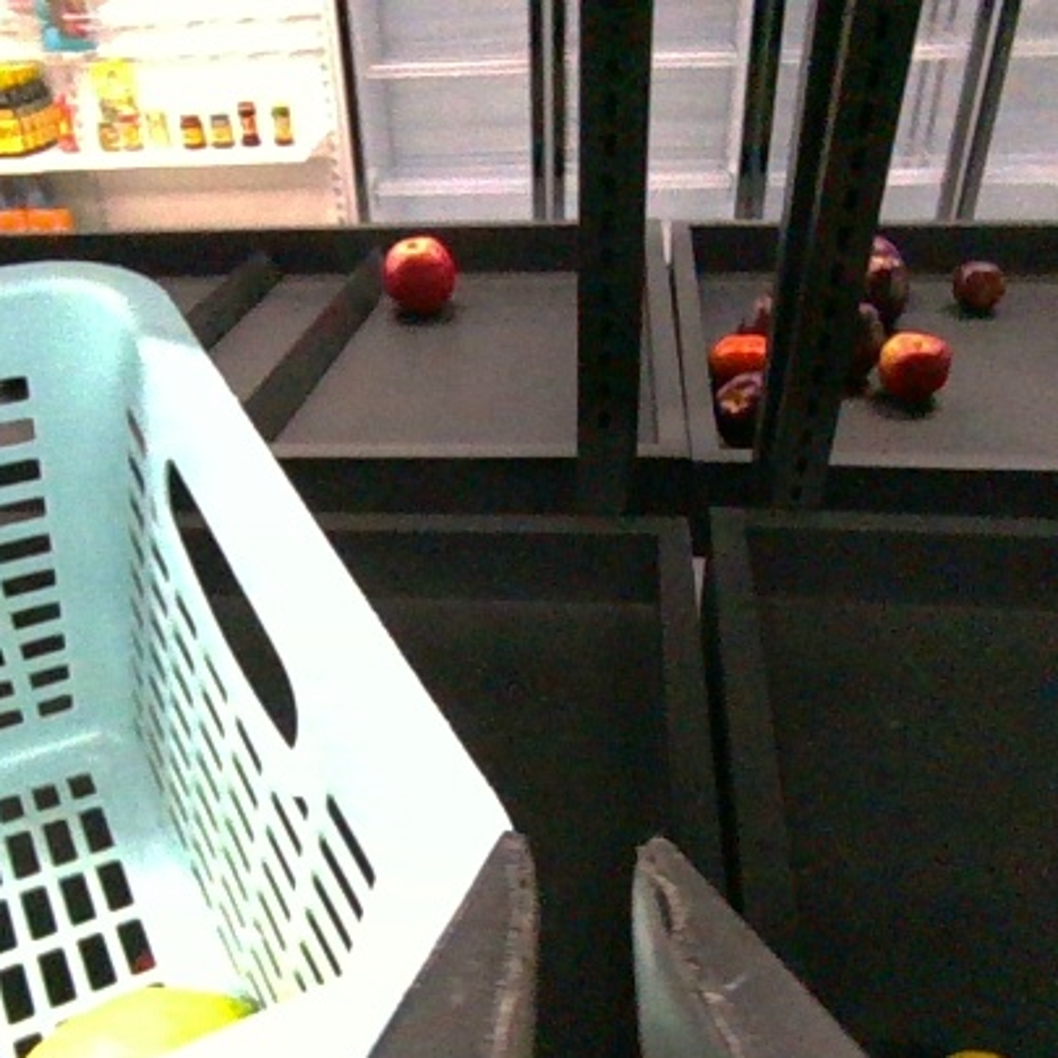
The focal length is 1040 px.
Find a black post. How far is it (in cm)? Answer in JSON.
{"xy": [617, 90], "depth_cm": 68.0}
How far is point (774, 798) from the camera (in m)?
0.61
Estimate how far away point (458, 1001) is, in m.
0.07
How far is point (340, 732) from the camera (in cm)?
20.9
